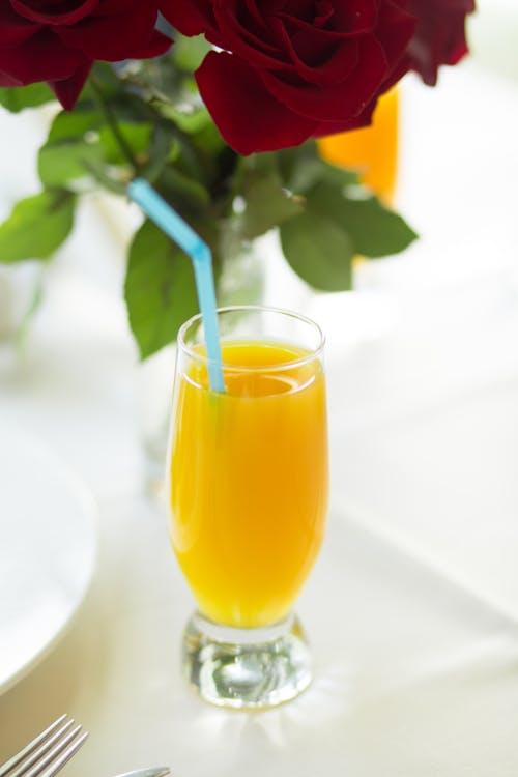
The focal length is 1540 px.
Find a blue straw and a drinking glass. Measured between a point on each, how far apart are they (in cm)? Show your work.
Blue straw: pixel (198, 265), depth: about 59.9 cm
Drinking glass: pixel (249, 501), depth: about 61.3 cm
Gap in the image plane: about 9.5 cm
Depth gap = 61.3 - 59.9 = 1.4 cm
Distance = sqrt(gap in the image plane^2 + depth gap^2) = sqrt(9.5^2 + 1.4^2) = 9.6 cm
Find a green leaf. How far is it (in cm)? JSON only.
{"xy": [157, 289], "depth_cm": 66.4}
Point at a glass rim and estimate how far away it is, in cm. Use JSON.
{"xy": [255, 367], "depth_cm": 59.6}
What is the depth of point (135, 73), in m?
0.660
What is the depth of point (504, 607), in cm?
68.8
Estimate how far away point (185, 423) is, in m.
0.621
